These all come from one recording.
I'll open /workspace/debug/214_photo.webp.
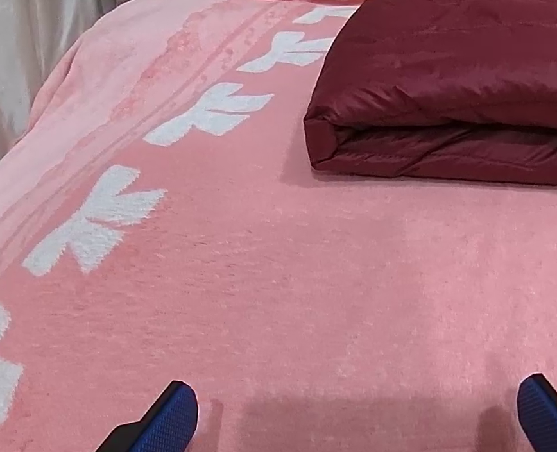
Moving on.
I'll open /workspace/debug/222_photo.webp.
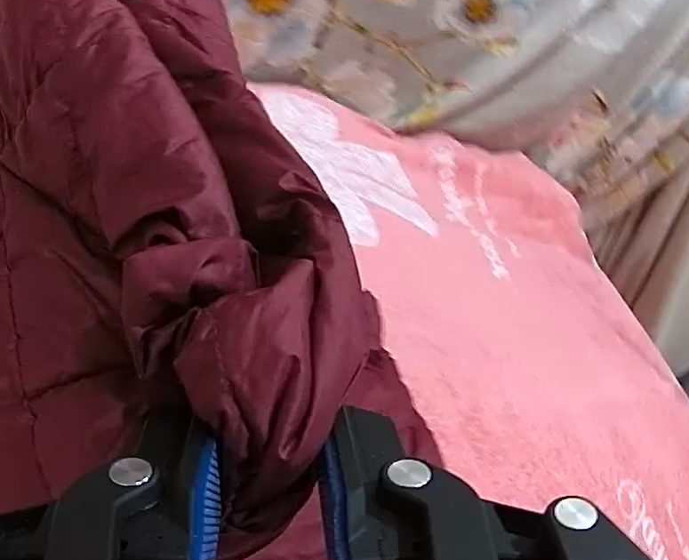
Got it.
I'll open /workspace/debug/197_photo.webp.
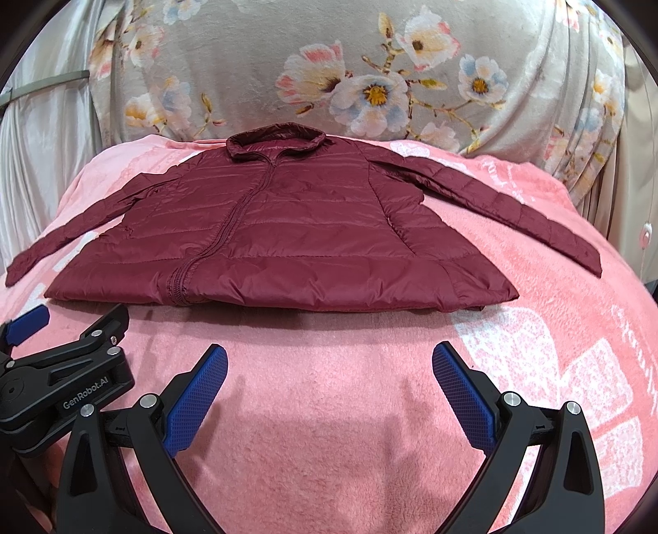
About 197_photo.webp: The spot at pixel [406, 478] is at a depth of 9.8 centimeters.
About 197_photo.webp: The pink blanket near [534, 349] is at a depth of 15.4 centimeters.
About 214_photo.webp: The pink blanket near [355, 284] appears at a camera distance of 16.5 centimeters.
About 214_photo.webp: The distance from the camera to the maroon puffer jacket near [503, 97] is 15.9 centimeters.
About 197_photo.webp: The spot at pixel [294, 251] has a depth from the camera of 20.7 centimeters.
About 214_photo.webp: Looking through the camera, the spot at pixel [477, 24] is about 19.3 centimeters away.
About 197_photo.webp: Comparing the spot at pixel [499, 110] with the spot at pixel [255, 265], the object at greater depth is the spot at pixel [499, 110].
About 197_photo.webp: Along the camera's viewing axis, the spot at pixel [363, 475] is 10.2 centimeters out.
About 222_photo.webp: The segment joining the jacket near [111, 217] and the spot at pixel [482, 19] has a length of 75.4 centimeters.
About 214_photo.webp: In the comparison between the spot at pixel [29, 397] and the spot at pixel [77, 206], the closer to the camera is the spot at pixel [29, 397].
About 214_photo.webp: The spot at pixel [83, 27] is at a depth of 59.3 centimeters.
